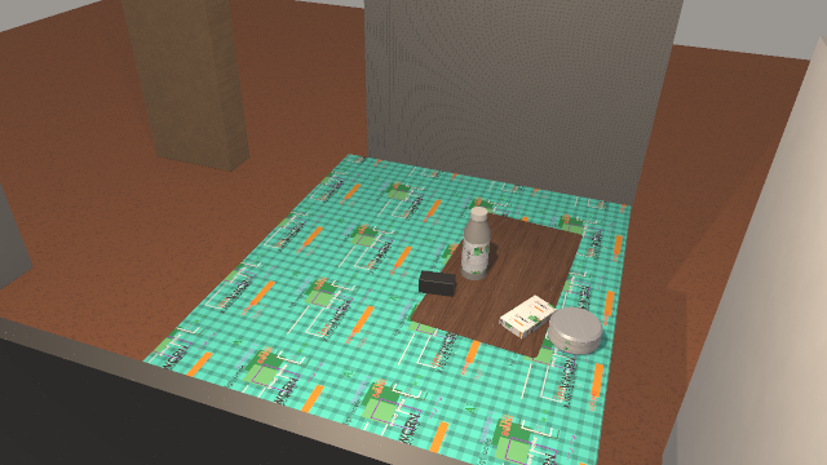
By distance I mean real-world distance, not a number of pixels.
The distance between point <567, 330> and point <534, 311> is 7.9cm.
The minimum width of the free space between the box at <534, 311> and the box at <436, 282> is 10.3cm.
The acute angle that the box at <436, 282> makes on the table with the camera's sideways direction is 11 degrees.
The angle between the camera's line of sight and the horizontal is 34 degrees.
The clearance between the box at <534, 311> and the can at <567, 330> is 1.1cm.
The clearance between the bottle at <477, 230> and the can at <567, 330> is 16.6cm.
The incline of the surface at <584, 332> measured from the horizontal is 2 degrees.
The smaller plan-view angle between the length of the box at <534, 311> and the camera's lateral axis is 41 degrees.
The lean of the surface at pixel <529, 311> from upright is 90 degrees.
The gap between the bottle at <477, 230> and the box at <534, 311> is 10.5cm.
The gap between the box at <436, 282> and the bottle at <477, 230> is 3.5cm.
